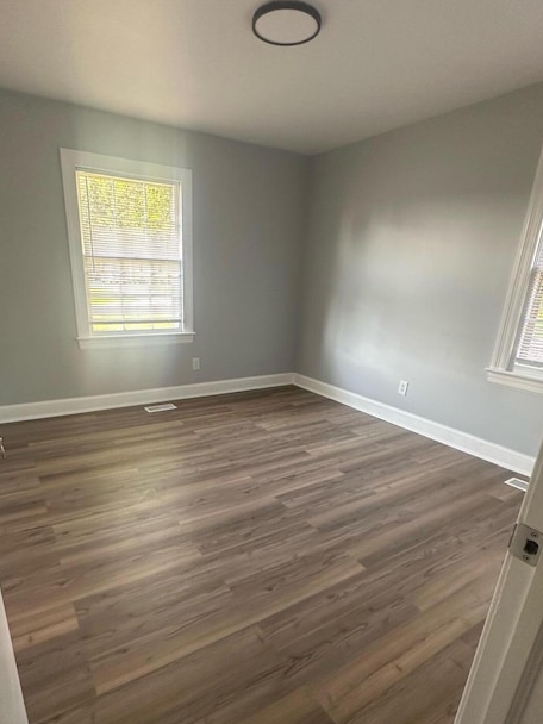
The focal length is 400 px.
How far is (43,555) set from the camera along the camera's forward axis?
1785mm

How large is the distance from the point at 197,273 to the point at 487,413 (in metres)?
2.94

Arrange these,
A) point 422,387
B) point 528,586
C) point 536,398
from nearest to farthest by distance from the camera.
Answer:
1. point 528,586
2. point 536,398
3. point 422,387

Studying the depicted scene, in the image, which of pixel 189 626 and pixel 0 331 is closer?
pixel 189 626

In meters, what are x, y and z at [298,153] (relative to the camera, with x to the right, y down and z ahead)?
(0.26, -2.16, 4.66)

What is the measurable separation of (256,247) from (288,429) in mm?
2097

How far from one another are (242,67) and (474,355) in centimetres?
260

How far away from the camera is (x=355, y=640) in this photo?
4.84 feet

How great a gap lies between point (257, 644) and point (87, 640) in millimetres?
650

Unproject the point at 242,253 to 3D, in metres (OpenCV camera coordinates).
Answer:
(-0.33, -1.12, 4.50)

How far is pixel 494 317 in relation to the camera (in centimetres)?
325

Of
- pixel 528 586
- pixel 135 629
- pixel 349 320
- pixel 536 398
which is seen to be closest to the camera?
pixel 528 586

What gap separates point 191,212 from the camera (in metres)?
4.10

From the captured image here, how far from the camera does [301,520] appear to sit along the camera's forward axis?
2.23 metres

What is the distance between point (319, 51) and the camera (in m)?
2.62

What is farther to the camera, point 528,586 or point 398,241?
point 398,241

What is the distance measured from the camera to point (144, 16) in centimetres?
227

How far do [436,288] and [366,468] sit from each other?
167 cm

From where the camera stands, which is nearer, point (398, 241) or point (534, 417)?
point (534, 417)

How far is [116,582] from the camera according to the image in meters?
1.66

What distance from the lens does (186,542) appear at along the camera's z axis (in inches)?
77.4

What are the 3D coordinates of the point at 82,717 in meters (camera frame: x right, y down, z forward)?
(-0.59, 1.12, 1.09)

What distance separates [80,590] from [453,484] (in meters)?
2.42
